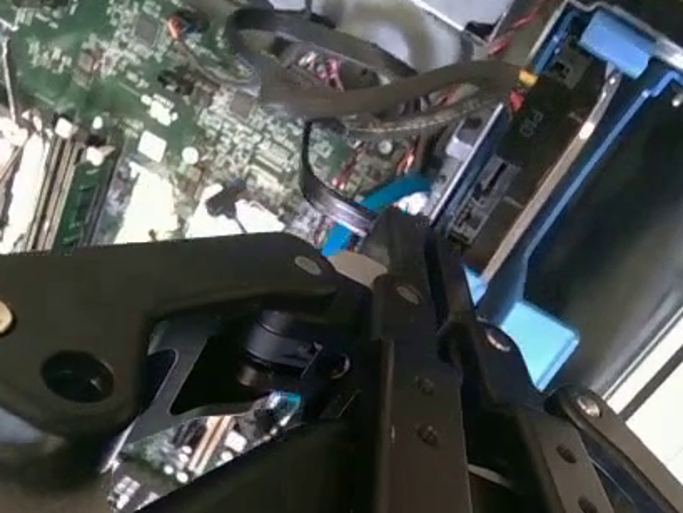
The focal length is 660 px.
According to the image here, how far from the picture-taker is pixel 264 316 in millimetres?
104

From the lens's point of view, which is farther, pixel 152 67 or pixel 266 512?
pixel 152 67

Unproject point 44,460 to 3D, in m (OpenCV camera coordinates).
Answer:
(-0.030, 0.021, 0.068)

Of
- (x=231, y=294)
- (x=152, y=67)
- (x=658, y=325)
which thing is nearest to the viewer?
(x=231, y=294)

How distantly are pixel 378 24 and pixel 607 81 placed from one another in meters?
0.17

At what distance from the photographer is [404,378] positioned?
0.09 m

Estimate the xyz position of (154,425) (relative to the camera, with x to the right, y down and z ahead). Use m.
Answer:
(-0.026, 0.024, 0.094)

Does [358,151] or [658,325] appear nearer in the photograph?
[658,325]

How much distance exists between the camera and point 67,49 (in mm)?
352

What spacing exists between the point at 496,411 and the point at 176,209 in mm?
292

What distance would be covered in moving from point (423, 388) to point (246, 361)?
0.099ft

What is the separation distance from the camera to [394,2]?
0.994 ft

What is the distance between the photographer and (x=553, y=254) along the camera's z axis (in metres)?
0.31

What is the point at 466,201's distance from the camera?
182 millimetres

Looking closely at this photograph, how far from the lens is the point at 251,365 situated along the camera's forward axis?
0.353 feet

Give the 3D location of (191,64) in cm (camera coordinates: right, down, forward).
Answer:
(-7.3, -9.4, 33.4)

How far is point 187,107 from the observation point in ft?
1.12

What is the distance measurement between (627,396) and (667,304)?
0.091 ft

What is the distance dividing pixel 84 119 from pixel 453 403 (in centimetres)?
32.2

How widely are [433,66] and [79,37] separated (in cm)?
18.1

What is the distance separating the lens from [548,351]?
185 millimetres

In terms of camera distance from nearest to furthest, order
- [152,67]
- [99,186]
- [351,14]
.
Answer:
[351,14]
[152,67]
[99,186]

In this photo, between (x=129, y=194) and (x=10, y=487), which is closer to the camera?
(x=10, y=487)
